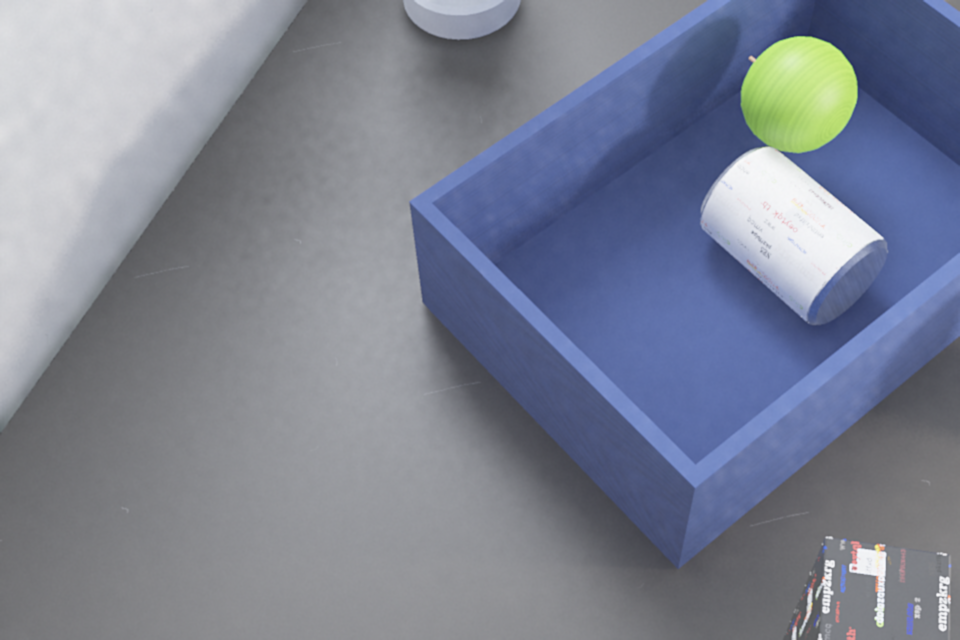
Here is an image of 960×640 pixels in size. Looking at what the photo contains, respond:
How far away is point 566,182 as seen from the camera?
103.0 cm

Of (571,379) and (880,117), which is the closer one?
(571,379)

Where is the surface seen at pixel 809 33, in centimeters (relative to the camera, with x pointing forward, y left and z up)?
(112.5, -25.2, 21.9)

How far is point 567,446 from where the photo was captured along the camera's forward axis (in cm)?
95.7

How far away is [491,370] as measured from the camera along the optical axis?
99.4 centimetres

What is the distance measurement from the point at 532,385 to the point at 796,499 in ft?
0.60

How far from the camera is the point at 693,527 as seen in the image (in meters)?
0.88

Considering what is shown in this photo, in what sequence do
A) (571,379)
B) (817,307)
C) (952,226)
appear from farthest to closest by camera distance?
(952,226), (817,307), (571,379)

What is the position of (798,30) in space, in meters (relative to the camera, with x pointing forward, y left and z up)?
(1.112, -0.241, 0.219)

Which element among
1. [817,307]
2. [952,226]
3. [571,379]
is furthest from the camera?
[952,226]

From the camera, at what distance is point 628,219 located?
1059mm

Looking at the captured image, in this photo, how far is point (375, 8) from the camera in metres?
1.18

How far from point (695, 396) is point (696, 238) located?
5.05 inches

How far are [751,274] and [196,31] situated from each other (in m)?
0.43

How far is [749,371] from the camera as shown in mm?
990

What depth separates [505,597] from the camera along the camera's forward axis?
3.005ft

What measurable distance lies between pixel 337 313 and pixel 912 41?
0.45 m

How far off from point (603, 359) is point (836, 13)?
32.2 cm

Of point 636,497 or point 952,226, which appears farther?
point 952,226

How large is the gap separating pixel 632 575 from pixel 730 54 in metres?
0.39

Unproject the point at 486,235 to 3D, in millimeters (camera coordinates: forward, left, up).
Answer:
(1005, -4, 58)

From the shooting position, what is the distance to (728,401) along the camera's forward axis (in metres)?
0.98
